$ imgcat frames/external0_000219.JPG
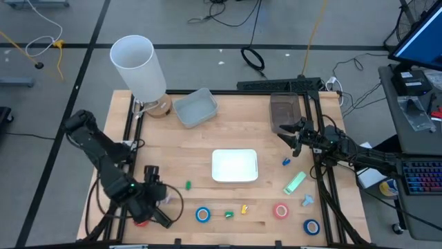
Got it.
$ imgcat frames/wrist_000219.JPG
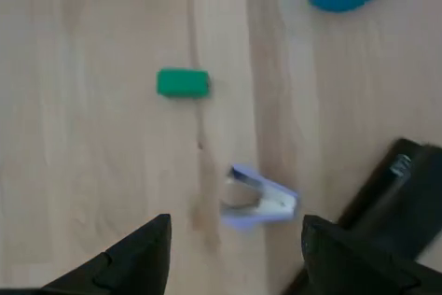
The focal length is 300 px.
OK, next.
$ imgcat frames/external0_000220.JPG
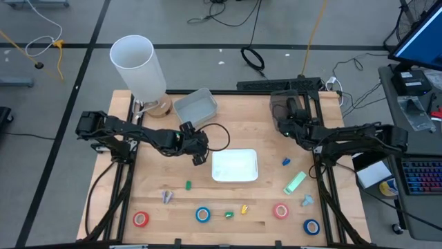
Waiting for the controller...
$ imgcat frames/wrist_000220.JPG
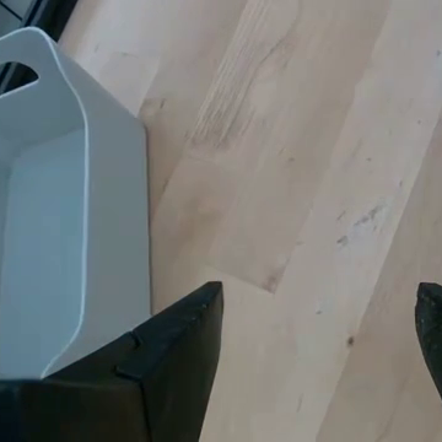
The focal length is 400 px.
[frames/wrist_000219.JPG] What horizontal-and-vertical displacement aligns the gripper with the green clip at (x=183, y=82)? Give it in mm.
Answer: left 28 and up 41
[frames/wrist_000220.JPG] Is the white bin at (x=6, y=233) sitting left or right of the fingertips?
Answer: left
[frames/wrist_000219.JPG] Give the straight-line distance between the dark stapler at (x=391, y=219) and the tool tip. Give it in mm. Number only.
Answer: 118
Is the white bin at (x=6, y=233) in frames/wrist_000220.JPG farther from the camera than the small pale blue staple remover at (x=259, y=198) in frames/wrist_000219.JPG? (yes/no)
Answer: Yes.
